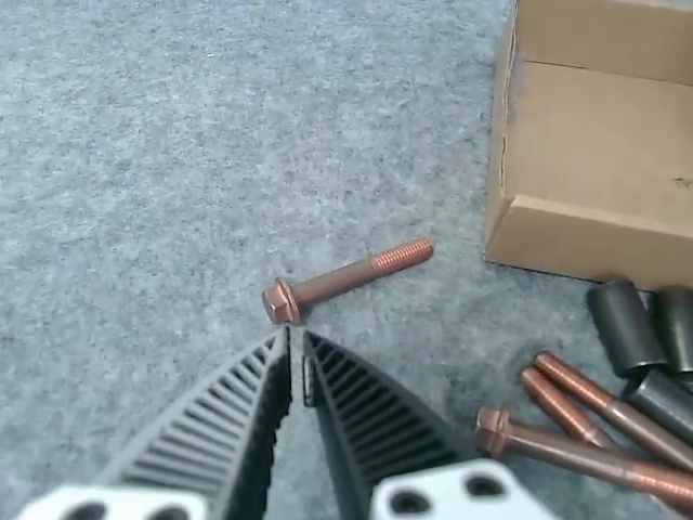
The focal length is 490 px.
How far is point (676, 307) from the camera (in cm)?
18.4
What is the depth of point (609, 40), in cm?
26.2
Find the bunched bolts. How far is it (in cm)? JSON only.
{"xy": [565, 408], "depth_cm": 16.7}
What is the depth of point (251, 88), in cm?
25.1
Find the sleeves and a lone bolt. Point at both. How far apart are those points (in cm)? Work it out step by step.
Sleeves: at (639, 330), depth ≈ 17.6 cm
Lone bolt: at (341, 280), depth ≈ 19.2 cm
Gap in the image plane ≈ 10.7 cm
Depth gap = 19.2 − 17.6 = 1.6 cm
Distance = √(gap in the image plane² + depth gap²) = √(10.7² + 1.6²) = 10.8 cm
